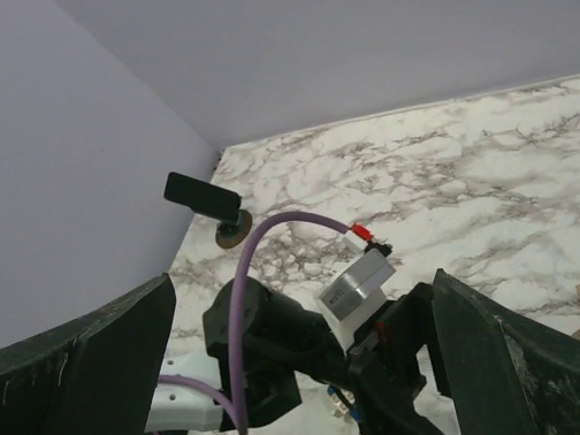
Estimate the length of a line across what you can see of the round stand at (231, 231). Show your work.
Real span ≈ 9.1 cm
Endpoints: (217, 241), (253, 218)
Span in the image = sqrt((253 - 217)^2 + (241 - 218)^2) = 43 px
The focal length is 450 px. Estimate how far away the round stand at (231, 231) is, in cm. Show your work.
Depth = focal length * real span / span in the image = 450 * 9.1 / 43 = 95.2 cm
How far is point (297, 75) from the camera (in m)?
0.881
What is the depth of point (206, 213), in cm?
85.7
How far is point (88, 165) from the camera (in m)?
0.905
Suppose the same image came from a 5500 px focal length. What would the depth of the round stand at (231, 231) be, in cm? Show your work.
Depth = focal length * real span / span in the image = 5500 * 9.1 / 43 = 1164.0 cm
